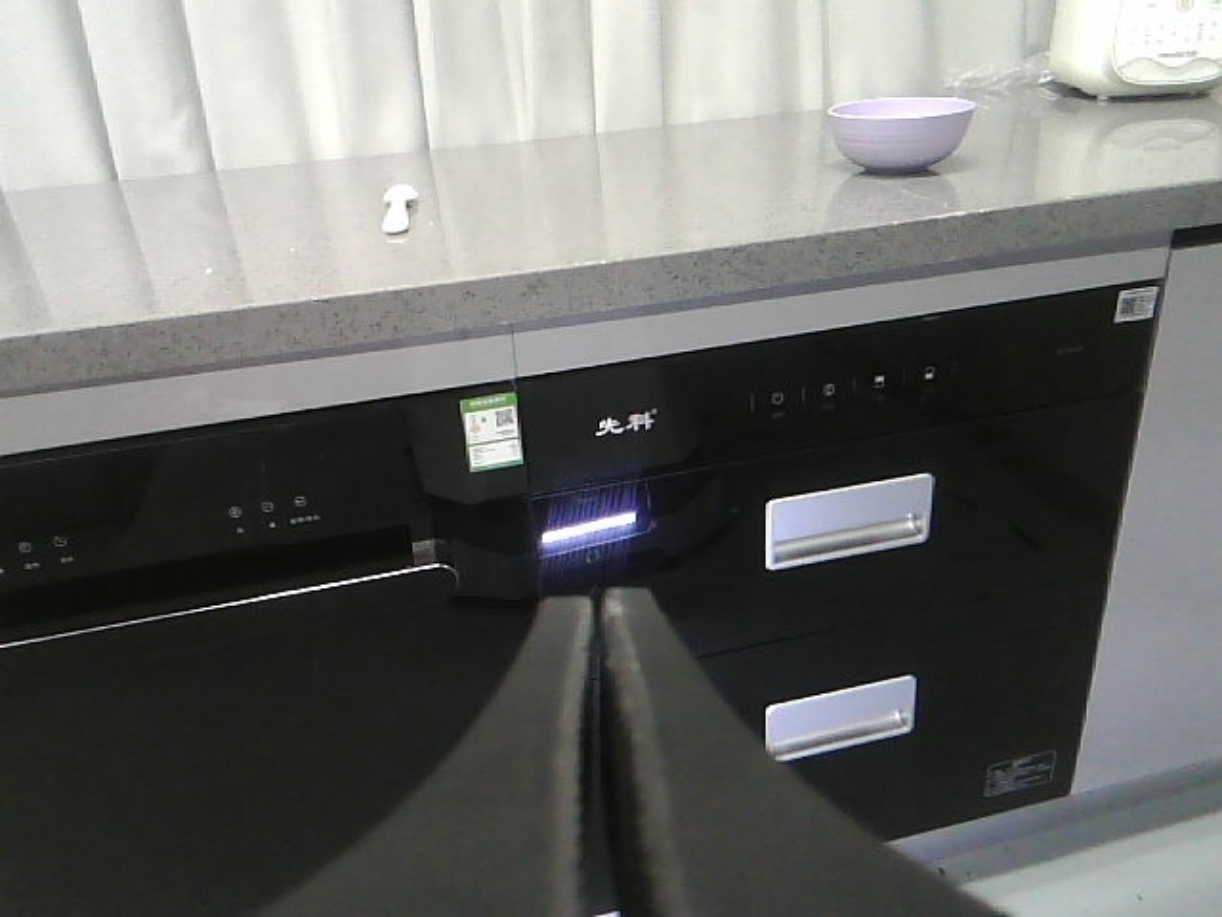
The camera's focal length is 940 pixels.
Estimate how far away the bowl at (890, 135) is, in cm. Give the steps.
Actual span ≈ 11.3 cm
Edge pixels: (833, 135), (963, 135)
Span in pixels = 963 - 833 = 130 px
Distance = focal length × actual span / span in pixels = 940 × 11.3 / 130 = 81.7 cm
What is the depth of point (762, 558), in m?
0.865
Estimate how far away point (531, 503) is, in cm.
78.7
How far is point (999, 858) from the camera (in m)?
1.130
